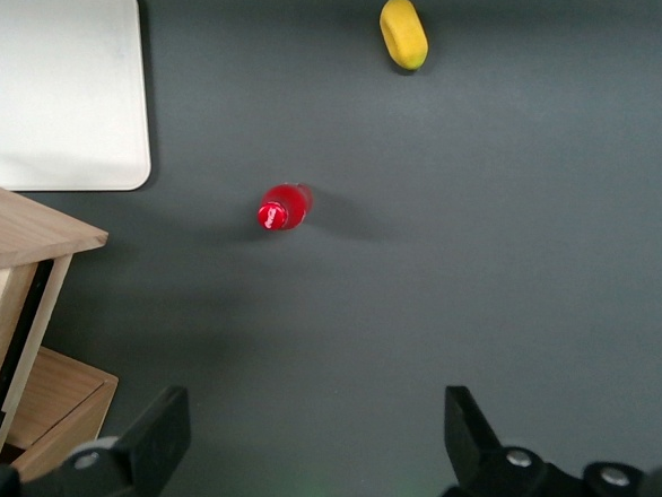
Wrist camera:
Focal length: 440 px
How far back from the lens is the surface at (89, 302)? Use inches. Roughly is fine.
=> It's 25 inches away.
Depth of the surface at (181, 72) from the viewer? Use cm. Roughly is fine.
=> That's 58 centimeters.
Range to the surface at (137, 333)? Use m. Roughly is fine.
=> Its depth is about 0.65 meters.
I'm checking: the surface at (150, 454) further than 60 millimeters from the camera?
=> Yes.
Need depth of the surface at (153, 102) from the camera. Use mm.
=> Depth: 585 millimeters.
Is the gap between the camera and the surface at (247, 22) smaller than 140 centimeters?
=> Yes.
